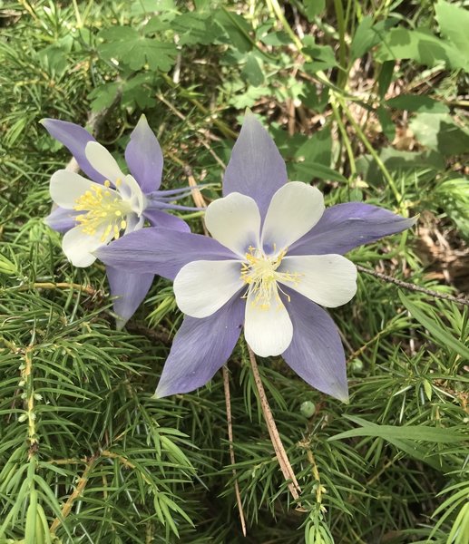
width (the purple sepal @ (161, 250)) (m): 0.013
the columbine flower @ (258, 269) est. width (m): 0.069
the purple sepal @ (161, 250) camera distance (m): 0.206
distance camera to the columbine flower @ (258, 269) (m): 0.214
max dimension of the purple sepal @ (161, 250) (m): 0.037
